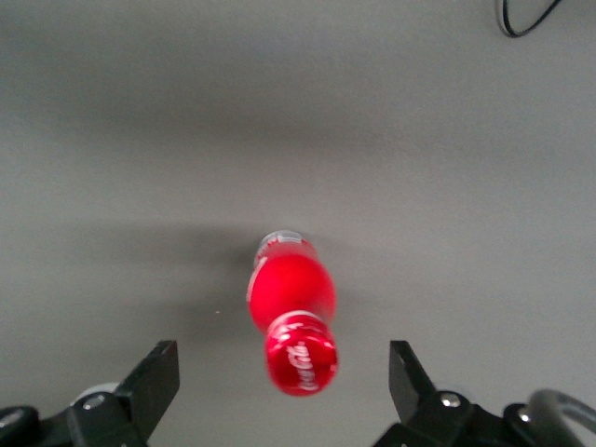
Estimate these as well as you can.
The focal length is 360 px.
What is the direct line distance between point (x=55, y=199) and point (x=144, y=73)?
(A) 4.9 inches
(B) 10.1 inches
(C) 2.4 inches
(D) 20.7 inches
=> (A)
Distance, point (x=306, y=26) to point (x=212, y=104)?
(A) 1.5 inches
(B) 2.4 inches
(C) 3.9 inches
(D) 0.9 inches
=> (C)
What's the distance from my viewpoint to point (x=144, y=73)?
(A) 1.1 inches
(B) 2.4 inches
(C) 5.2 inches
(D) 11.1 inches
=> (D)
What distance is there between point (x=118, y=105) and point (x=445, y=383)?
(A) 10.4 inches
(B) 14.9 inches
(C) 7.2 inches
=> (B)
